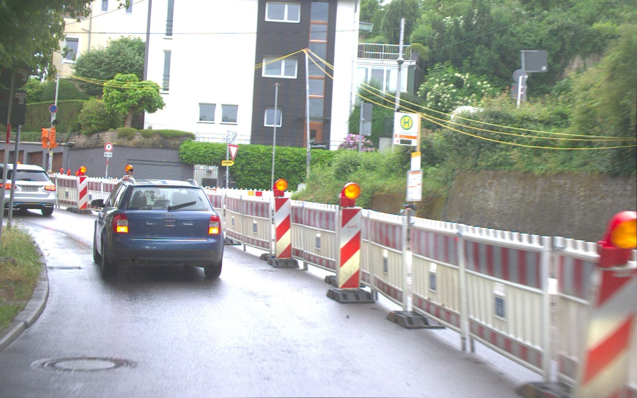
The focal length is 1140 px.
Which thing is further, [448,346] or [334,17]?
[334,17]

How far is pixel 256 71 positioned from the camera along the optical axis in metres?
56.6

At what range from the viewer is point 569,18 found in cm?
5788

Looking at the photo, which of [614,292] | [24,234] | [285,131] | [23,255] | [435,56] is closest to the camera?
[614,292]

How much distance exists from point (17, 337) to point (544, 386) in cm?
464

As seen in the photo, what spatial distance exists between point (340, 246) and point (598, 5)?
45.6m

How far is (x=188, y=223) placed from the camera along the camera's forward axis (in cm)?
1537

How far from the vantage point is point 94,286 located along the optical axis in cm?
1477

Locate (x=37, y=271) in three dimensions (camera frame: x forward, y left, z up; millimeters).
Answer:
(14379, 3523, -967)

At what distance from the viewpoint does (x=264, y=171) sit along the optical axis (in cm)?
5327

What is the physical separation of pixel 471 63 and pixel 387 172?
2378cm

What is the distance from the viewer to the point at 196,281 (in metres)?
15.8

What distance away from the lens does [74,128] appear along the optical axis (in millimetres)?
58830

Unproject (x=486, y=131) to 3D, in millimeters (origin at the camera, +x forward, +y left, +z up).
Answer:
(30952, -4643, 1724)

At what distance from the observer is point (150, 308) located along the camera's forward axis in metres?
12.6

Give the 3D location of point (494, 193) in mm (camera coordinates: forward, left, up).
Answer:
(29887, -4687, 32)

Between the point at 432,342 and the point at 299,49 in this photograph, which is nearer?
the point at 432,342

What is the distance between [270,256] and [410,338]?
9635 mm

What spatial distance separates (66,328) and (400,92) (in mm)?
47452

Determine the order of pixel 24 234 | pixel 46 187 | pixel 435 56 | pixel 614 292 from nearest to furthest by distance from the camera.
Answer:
pixel 614 292
pixel 24 234
pixel 46 187
pixel 435 56

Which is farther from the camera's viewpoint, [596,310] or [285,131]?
[285,131]

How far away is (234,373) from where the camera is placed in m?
8.59

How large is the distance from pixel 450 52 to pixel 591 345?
53106 mm
